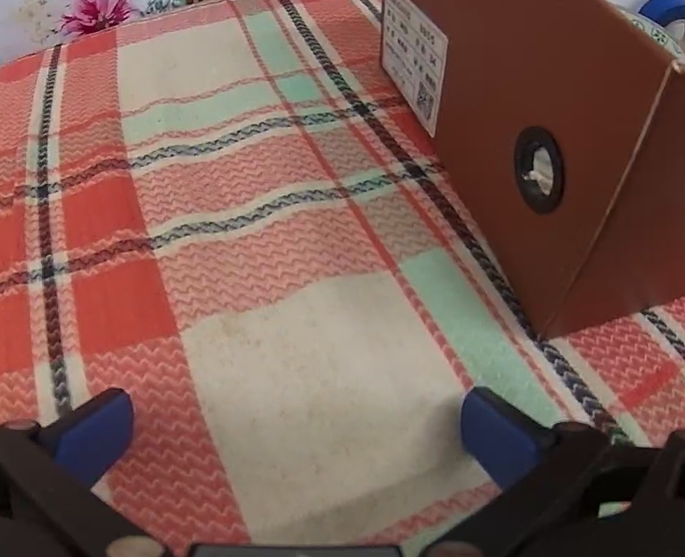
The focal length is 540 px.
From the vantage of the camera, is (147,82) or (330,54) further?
(330,54)

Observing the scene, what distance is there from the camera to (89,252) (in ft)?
0.604

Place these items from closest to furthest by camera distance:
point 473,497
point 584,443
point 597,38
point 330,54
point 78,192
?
point 584,443, point 597,38, point 473,497, point 78,192, point 330,54

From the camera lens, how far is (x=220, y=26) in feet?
0.984

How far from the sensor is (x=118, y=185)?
20.7 cm

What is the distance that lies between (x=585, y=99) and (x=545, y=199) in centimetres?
3.6

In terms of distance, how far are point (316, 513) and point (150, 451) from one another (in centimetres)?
4.9

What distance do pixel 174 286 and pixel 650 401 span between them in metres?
0.164

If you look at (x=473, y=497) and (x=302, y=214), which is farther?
(x=302, y=214)

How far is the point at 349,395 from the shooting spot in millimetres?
155

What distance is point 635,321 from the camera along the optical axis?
17.6 cm

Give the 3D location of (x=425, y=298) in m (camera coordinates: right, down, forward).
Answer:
(0.028, 0.007, 0.179)

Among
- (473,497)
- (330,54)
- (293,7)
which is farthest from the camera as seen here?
(293,7)

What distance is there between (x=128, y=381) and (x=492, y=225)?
0.437 ft

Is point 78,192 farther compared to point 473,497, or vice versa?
point 78,192

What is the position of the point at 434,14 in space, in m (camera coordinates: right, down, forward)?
(0.038, -0.103, 0.194)

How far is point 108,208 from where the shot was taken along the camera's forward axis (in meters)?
0.199

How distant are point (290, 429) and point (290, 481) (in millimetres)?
16

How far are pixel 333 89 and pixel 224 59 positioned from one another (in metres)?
0.066

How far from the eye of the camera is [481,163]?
0.188m

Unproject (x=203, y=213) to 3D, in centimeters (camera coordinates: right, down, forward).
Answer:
(-5.2, -2.5, 20.0)

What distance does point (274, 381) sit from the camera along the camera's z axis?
156 millimetres

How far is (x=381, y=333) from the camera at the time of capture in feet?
0.555
